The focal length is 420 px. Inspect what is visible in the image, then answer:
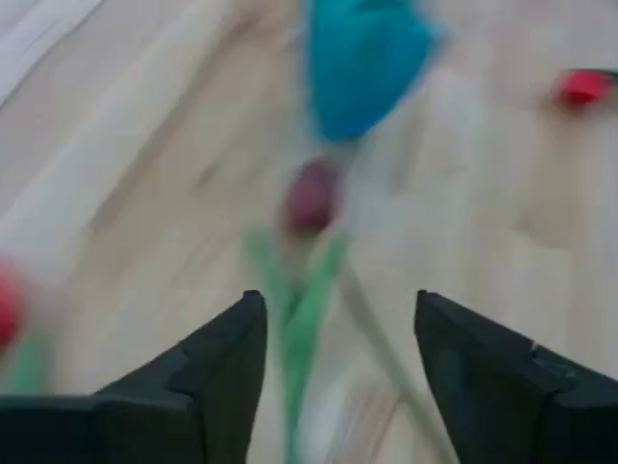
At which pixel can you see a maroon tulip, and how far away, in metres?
[313,195], 0.255 metres

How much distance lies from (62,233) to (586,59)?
19.57 inches

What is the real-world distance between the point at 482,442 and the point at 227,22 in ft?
1.182

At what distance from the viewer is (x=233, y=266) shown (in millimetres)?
253

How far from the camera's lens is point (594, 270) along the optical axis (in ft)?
1.008

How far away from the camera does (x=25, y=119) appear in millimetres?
270

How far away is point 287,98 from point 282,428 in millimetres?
231

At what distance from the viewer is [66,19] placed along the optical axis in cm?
31.5

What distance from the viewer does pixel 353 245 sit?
276mm

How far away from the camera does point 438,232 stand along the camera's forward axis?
0.295 m

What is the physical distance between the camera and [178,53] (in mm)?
322

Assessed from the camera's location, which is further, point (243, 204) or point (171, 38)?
point (171, 38)

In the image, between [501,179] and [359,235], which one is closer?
[359,235]

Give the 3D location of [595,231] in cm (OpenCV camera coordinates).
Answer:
(22.4, 0.0, 32.4)

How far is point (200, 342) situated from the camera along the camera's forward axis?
7.6 cm

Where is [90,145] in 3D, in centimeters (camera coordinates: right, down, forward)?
(-14.3, -5.7, 27.1)

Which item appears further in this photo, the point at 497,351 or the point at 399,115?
the point at 399,115

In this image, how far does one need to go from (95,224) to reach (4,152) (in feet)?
0.255
